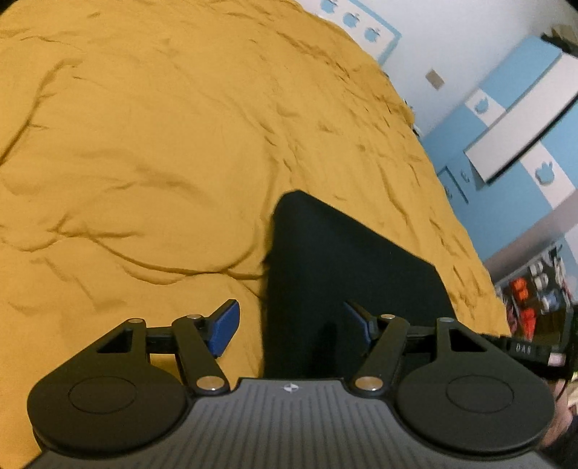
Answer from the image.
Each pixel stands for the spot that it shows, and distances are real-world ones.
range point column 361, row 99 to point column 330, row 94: 278 mm
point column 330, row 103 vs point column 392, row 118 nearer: point column 330, row 103
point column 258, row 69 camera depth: 506 mm
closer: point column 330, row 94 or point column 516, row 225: point column 330, row 94
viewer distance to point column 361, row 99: 874 mm
